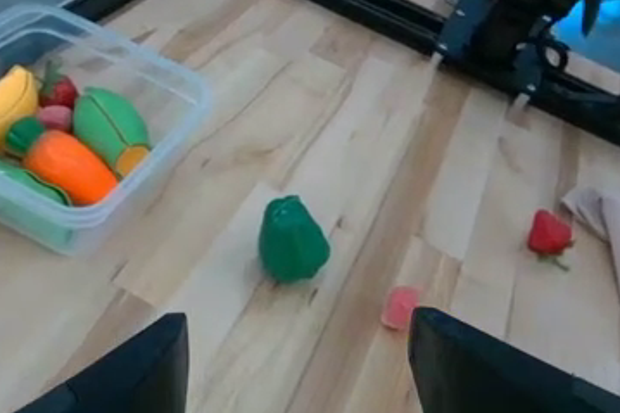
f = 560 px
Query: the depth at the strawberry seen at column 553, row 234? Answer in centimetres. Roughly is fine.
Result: I'd say 47cm.
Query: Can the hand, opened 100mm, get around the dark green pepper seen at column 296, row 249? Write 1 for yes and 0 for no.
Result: 1
